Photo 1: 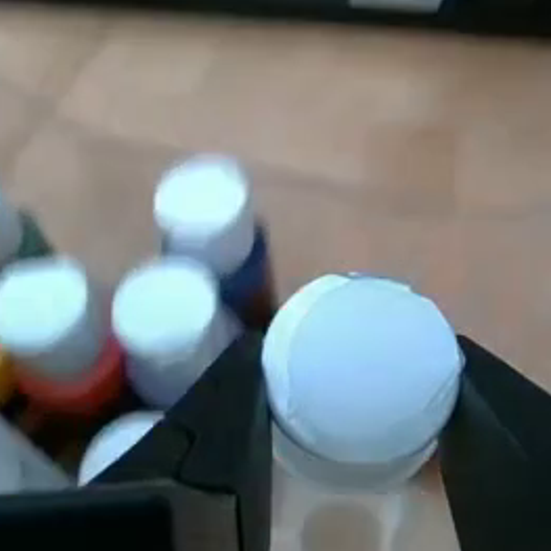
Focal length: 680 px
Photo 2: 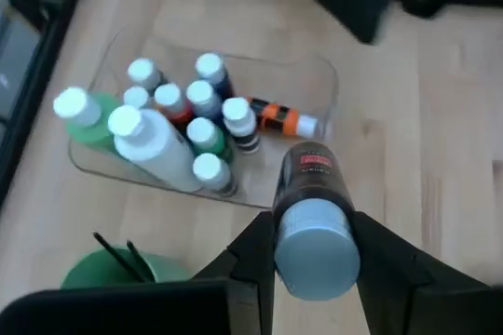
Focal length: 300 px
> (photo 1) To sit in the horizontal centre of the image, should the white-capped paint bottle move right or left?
left
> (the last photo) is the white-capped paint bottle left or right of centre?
left
